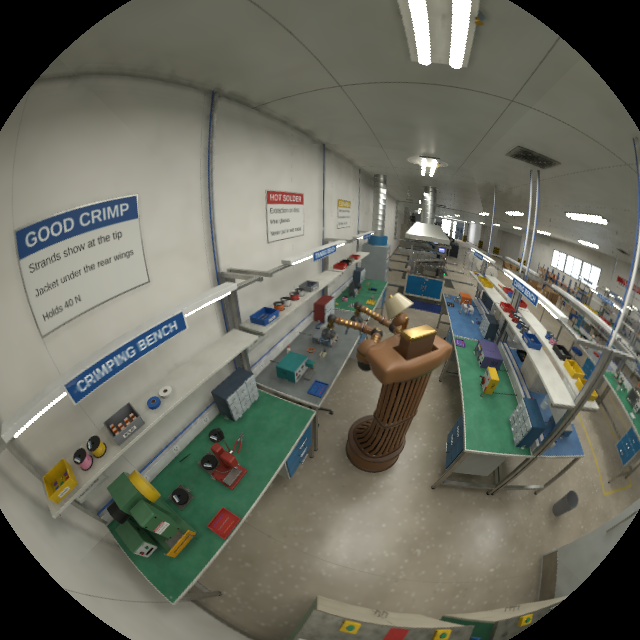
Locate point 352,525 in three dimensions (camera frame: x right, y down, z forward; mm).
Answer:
(285, 1800, 1363)

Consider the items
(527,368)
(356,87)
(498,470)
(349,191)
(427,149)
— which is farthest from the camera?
(349,191)

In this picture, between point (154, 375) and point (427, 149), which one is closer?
point (154, 375)

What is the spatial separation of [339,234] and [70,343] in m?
3.690

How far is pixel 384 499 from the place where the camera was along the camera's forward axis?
5.166ft

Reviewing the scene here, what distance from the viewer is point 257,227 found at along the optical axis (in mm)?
1742

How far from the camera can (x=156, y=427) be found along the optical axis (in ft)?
3.625

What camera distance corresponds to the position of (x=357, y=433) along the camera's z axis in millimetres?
1988

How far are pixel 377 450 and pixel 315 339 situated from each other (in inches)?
53.32

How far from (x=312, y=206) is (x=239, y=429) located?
2.513 metres

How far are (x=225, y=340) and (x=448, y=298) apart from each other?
13.307ft

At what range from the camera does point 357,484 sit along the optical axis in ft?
5.739

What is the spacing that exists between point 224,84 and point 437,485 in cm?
363.7

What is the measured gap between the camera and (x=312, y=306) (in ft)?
10.305

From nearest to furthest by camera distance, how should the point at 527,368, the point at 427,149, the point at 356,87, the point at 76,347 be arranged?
the point at 76,347 → the point at 356,87 → the point at 527,368 → the point at 427,149

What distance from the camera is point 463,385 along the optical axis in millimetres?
1847

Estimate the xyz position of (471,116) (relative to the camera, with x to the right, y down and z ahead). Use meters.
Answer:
(1.171, -1.573, 0.919)

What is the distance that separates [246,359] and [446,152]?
331.7 centimetres

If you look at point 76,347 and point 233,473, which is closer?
point 76,347

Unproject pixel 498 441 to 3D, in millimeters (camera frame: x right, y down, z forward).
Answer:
(1444, 983, 1213)

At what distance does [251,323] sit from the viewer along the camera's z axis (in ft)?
5.718

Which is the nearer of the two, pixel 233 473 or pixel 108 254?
pixel 108 254

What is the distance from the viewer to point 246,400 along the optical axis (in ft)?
5.387
